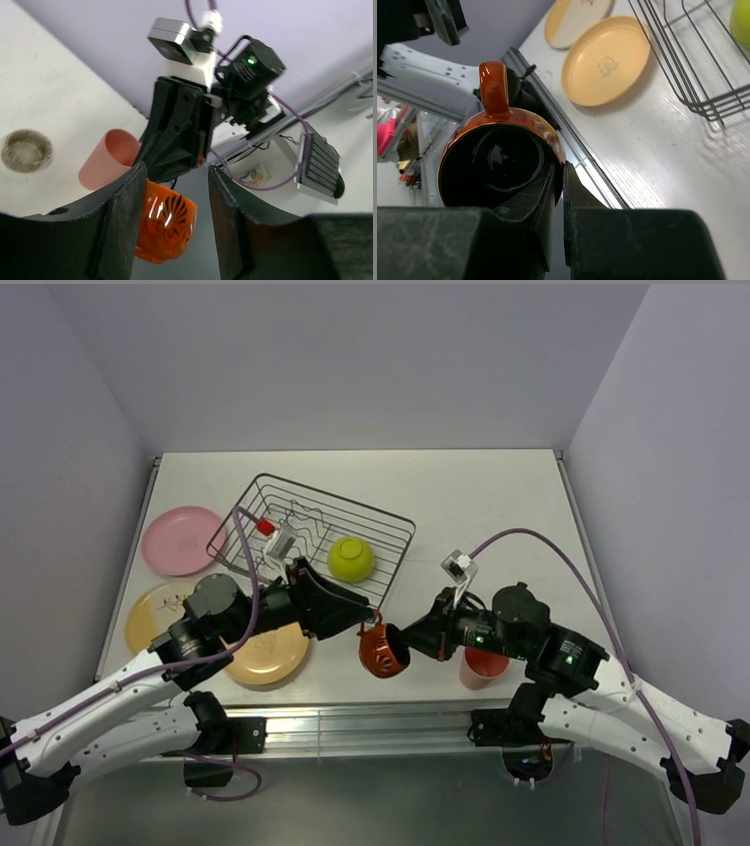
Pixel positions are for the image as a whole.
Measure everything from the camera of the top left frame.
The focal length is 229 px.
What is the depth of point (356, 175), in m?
0.936
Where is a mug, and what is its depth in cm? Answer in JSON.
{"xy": [166, 224], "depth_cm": 18.3}
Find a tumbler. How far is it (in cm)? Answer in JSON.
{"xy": [108, 157], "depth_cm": 39.8}
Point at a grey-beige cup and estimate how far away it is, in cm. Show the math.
Location: (26, 150)
Opposite edges: (20, 172), (33, 130)
Apparent span = √((33 − 20)² + (172 − 130)²) = 44 px
Real span ≈ 7.8 cm
Distance from the camera = focal length × real span / apparent span = 229 × 7.8 / 44 = 40.6 cm
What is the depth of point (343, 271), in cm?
2.8
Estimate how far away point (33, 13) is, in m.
0.670
